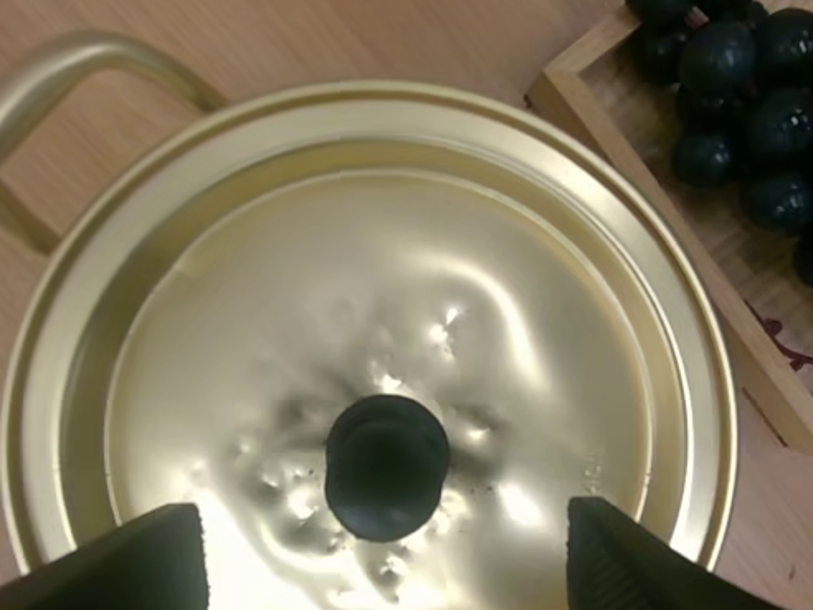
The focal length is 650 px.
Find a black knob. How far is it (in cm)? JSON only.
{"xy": [387, 468], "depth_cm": 12.5}
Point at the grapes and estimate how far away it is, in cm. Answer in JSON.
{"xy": [810, 109], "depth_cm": 18.0}
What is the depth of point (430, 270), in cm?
15.2
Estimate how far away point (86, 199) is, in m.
0.21
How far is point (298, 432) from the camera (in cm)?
15.1
